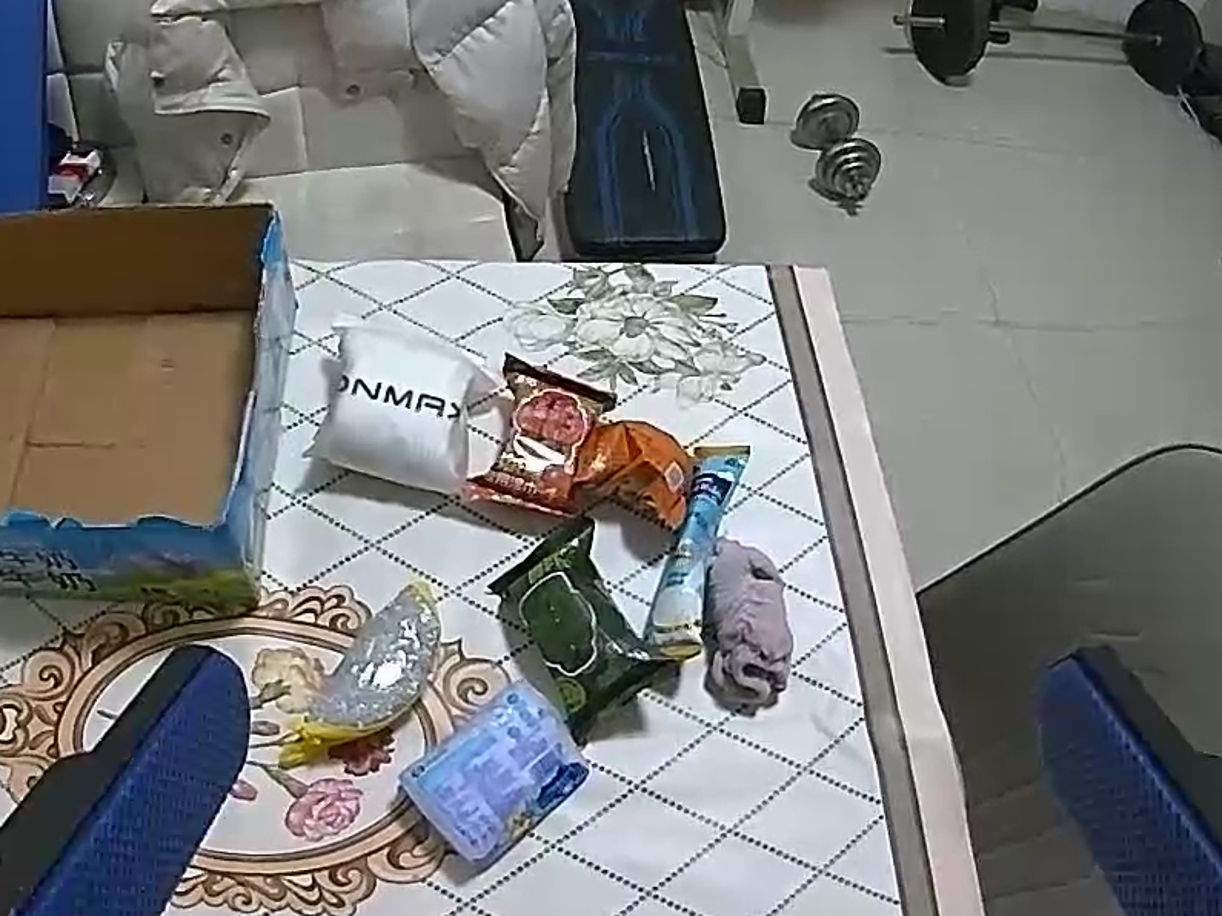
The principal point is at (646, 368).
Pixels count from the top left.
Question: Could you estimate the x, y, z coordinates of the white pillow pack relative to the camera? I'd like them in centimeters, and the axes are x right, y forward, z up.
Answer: (-16.5, 60.8, -2.5)

